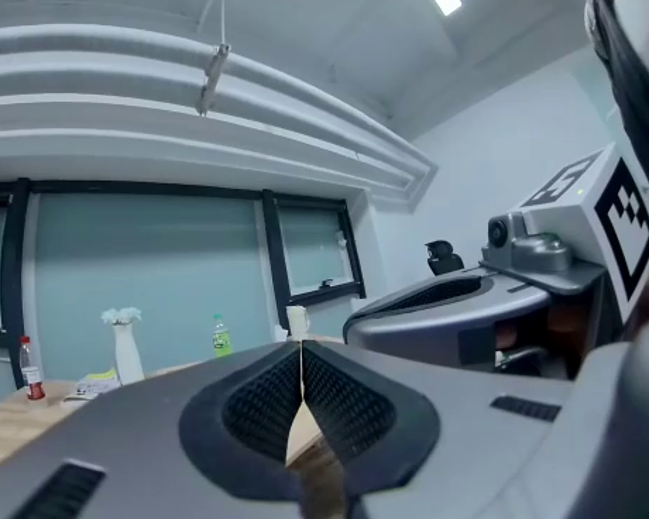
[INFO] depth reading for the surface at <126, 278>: 89 centimetres.
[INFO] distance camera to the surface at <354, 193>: 203 centimetres.
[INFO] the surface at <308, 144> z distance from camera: 140 centimetres.
